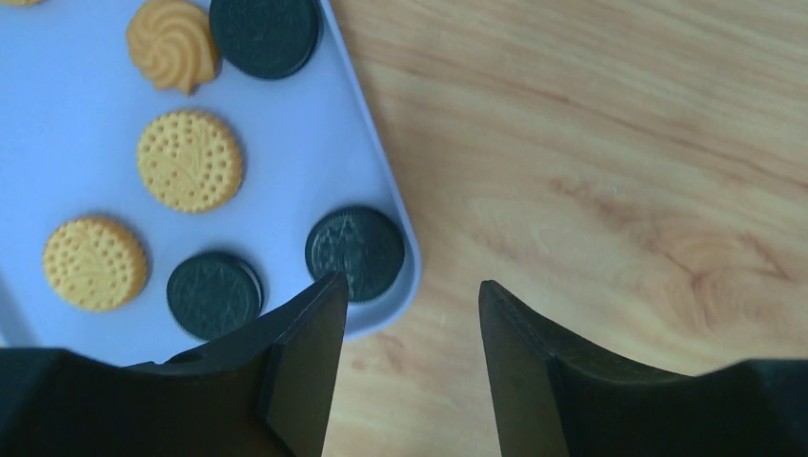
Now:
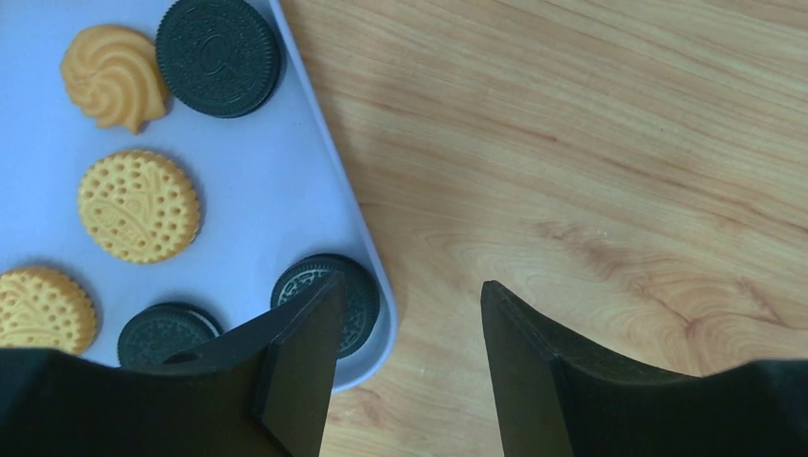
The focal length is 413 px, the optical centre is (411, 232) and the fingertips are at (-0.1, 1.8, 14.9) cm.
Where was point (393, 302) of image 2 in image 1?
[416, 249]
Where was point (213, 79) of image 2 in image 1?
[259, 44]
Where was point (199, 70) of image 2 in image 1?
[247, 36]
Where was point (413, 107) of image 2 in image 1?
[436, 71]
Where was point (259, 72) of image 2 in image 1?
[300, 37]
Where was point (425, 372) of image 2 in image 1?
[446, 321]
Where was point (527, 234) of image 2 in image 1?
[541, 190]
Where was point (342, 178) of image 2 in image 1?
[373, 137]
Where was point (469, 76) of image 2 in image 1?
[488, 42]
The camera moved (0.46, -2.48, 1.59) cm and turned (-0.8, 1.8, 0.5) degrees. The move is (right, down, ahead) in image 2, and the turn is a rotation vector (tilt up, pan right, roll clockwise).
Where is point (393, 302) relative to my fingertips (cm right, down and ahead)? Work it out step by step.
Match in image 1: (416, 249)
Lens distortion: small
Corrected for the turn = (416, 249) rotated by (0.8, -1.8, -0.5) degrees = (403, 243)
Disparity in y = 243 - 302 = -59 px
Pixels from centre = 243 - 232 = 11 px
Depth = (focal length * move down - pixels from centre * move ahead) / disparity = (413 * (-2.48) - 11 * 1.59) / (-59) = (-1024.24 - 17.49) / (-59) = -1041.73 / (-59) = 17.7 cm
Right of the camera = (x - centre x) * depth / focal length = (393 - 411) * 17.7 / 413 = -0.8 cm
Down from the camera = (y - centre y) * depth / focal length = (302 - 232) * 17.7 / 413 = 3.0 cm
Offset = (right, down, depth) - fingertips = (-0.8, 3.0, 17.7) - (-0.1, 1.8, 14.9) = (-0.7, 1.2, 2.8) cm
If I closed now, would that point be between the fingertips? no
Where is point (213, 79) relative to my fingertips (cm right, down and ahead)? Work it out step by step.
Match in image 1: (259, 44)
Lens distortion: small
Corrected for the turn = (259, 44) rotated by (0.8, -1.8, -0.5) degrees = (241, 36)
Disparity in y = 36 - 79 = -43 px
Pixels from centre = 36 - 232 = -196 px
Depth = (focal length * move down - pixels from centre * move ahead) / disparity = (413 * (-2.48) - (-196) * 1.59) / (-43) = (-1024.24 - (-311.64)) / (-43) = -712.6 / (-43) = 16.6 cm
Right of the camera = (x - centre x) * depth / focal length = (213 - 411) * 16.6 / 413 = -8.0 cm
Down from the camera = (y - centre y) * depth / focal length = (79 - 232) * 16.6 / 413 = -6.1 cm
Offset = (right, down, depth) - fingertips = (-8.0, -6.1, 16.6) - (-0.1, 1.8, 14.9) = (-7.9, -7.9, 1.7) cm
If I closed now, would that point be between the fingertips? no
